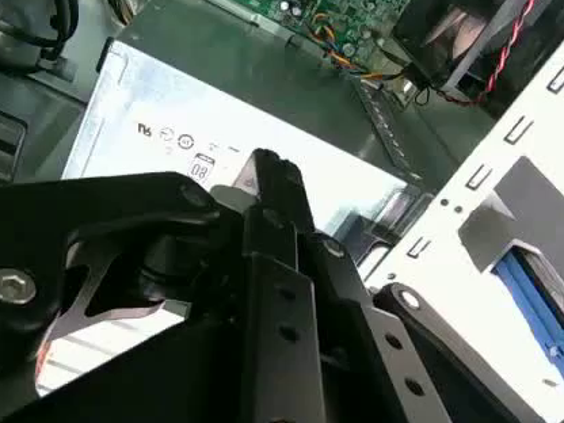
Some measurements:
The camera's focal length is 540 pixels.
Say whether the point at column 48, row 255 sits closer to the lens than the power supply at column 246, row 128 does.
Yes
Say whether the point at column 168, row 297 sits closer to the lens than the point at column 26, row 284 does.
No
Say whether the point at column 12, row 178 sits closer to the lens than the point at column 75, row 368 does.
Yes
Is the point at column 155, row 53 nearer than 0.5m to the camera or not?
Yes
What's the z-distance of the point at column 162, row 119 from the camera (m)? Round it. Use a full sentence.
The distance from the camera to the point at column 162, row 119 is 0.21m.
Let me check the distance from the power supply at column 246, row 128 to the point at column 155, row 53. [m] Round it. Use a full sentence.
distance from the power supply at column 246, row 128 to the point at column 155, row 53 is roughly 0.05m
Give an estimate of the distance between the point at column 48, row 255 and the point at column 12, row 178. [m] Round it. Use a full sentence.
The straight-line distance between the point at column 48, row 255 and the point at column 12, row 178 is 0.17m.
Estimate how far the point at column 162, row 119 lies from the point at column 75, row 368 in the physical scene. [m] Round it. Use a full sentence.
The distance of the point at column 75, row 368 from the point at column 162, row 119 is about 0.37m.
